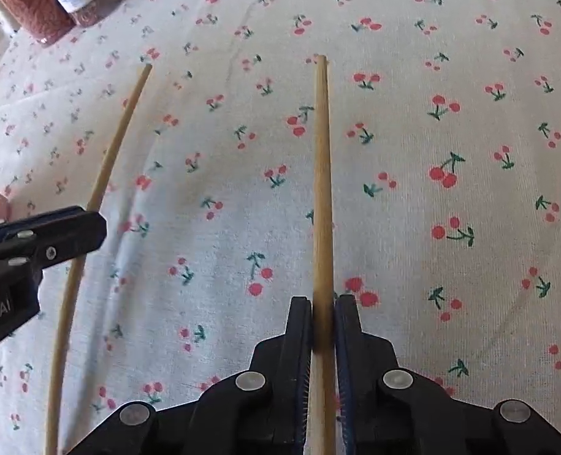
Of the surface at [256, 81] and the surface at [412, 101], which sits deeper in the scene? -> The surface at [256, 81].
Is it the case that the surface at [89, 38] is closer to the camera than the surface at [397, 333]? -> No.
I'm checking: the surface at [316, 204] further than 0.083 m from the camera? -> Yes.
